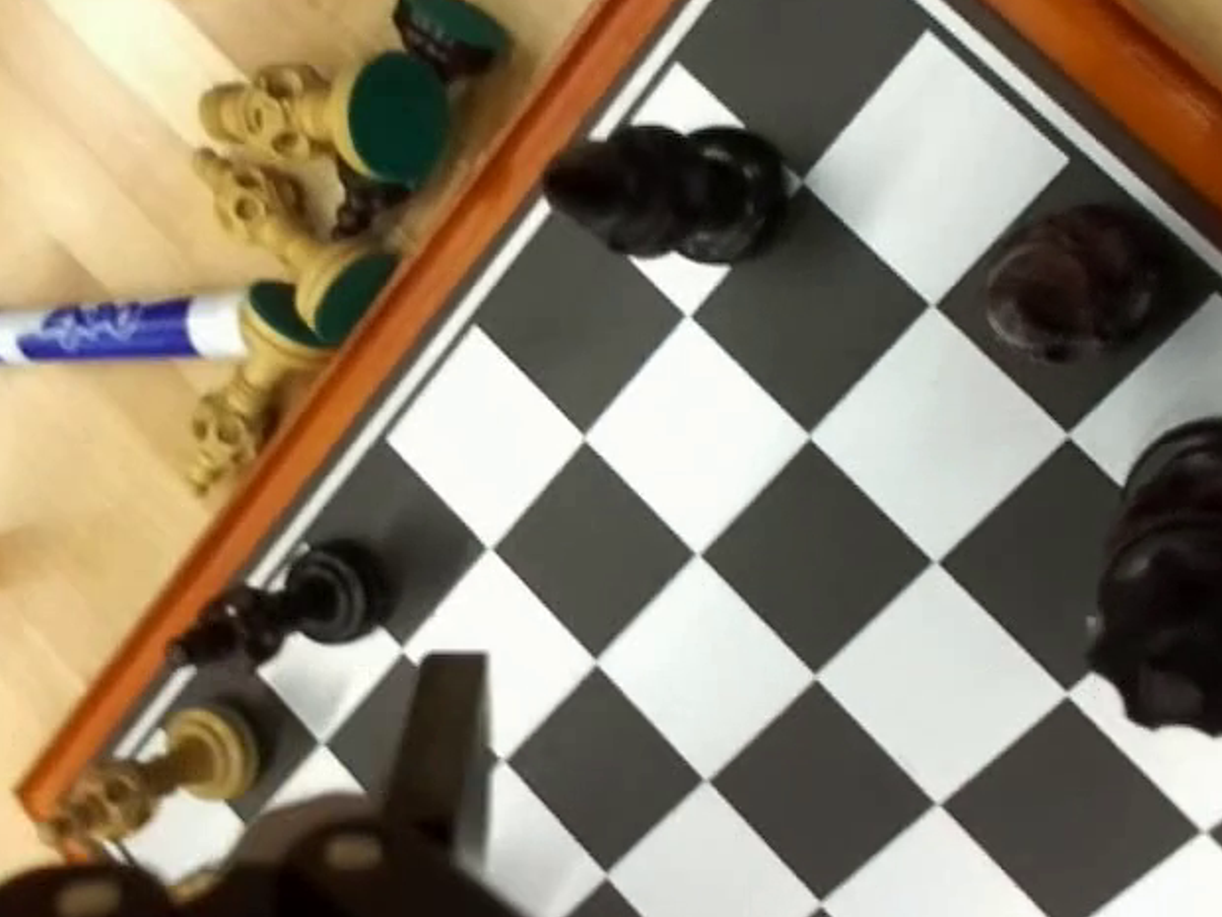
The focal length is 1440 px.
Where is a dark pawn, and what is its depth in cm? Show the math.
Pixel: (663, 192)
Endpoints: (663, 254), (666, 129)
Apparent size = √((666 − 663)² + (254 − 129)²) = 125 px
Physical size ≈ 2.3 cm
Depth = focal length × physical size ÷ apparent size = 1440 × 2.3 ÷ 125 = 26.5 cm
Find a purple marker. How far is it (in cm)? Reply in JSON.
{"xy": [172, 330], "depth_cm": 39.3}
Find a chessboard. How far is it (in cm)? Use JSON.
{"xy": [714, 488], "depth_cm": 33.7}
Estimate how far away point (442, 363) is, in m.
0.360
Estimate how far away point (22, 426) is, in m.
0.447
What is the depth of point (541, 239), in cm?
34.3
